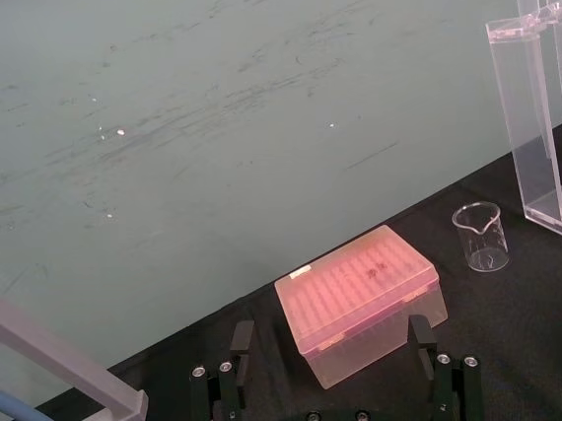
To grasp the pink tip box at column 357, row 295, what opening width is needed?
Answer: Something like 11.7 cm.
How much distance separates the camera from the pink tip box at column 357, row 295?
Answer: The depth is 30.1 cm.
